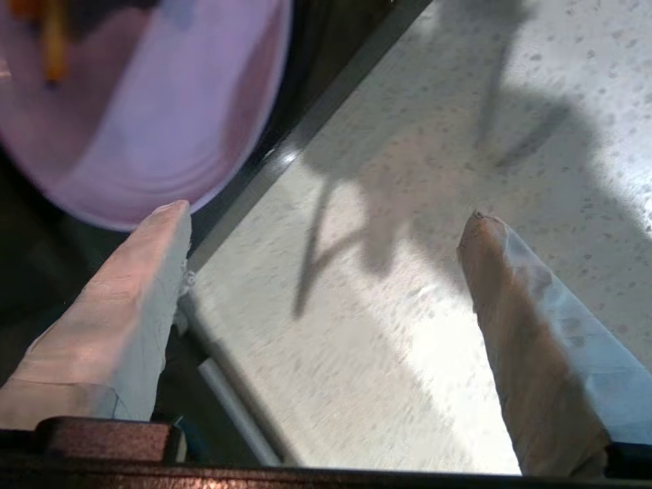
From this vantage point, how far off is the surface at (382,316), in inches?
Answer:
10.0
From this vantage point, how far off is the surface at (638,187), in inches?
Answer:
7.4
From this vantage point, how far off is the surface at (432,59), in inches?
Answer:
8.1
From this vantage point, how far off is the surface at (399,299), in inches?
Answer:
9.7
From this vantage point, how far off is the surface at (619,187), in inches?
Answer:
7.6
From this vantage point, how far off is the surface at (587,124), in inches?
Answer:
7.5
